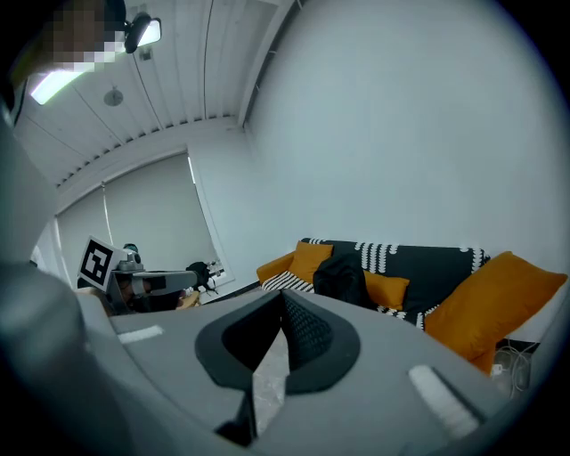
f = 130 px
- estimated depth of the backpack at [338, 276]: 531 mm
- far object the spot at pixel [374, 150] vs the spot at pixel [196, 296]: The spot at pixel [196, 296]
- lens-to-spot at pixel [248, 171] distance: 1899 mm
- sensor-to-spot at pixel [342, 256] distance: 554 mm
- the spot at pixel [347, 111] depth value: 618 mm
